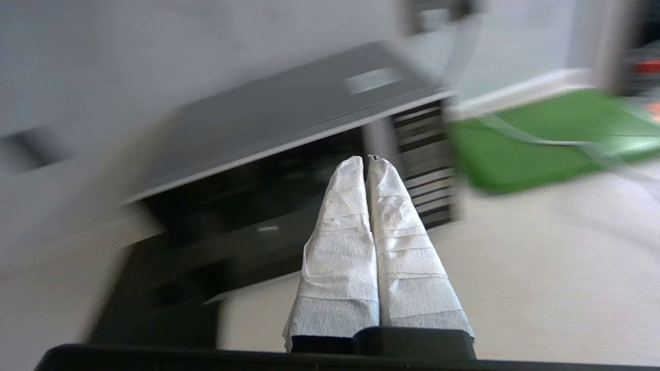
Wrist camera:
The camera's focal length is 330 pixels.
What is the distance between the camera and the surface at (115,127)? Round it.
Looks like 80cm.
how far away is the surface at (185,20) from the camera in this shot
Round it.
The camera is 69cm from the surface at (185,20).
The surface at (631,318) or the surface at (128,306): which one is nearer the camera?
The surface at (631,318), I think.
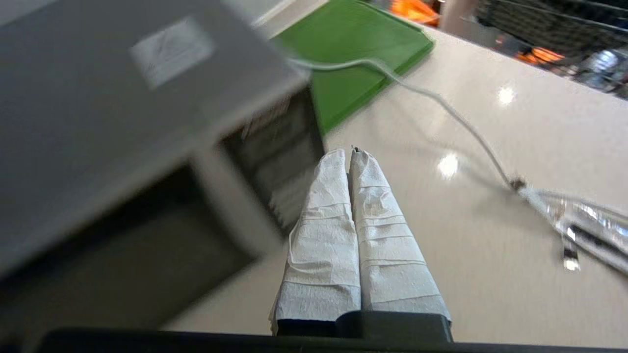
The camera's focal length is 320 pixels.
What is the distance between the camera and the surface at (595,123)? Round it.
Looks like 51cm.
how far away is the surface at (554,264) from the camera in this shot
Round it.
The camera is 42cm from the surface at (554,264).
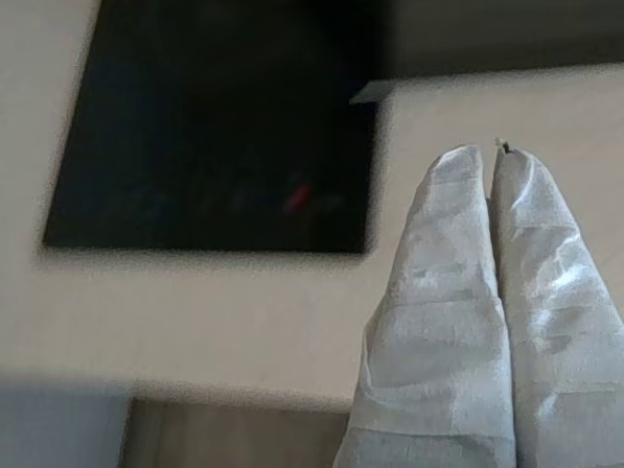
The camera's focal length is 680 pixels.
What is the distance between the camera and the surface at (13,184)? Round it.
Looks like 67cm.
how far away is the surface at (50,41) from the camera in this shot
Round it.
The camera is 69cm from the surface at (50,41).
